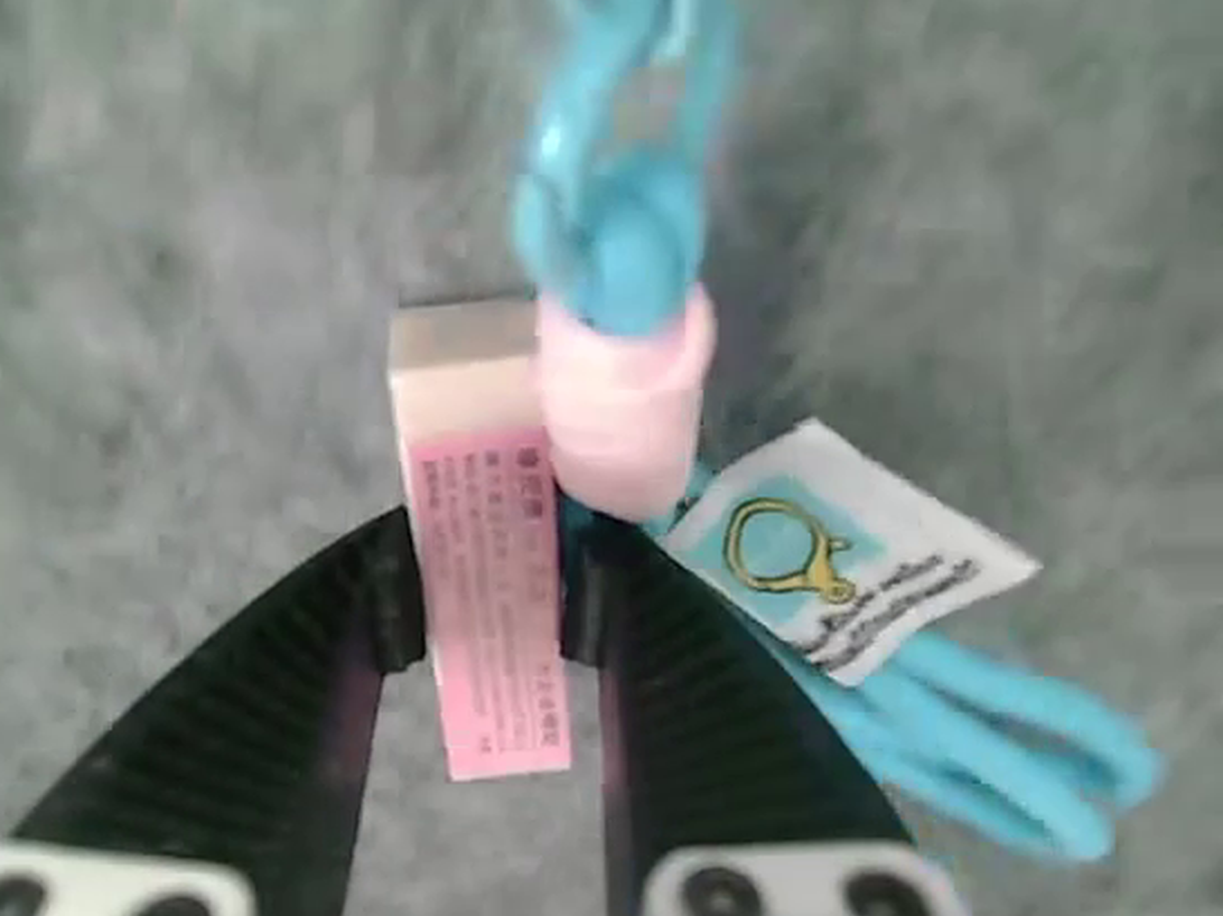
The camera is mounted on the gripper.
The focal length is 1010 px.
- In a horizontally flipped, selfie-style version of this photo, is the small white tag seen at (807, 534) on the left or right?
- left
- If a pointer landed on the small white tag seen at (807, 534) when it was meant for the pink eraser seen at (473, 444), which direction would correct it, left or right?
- left
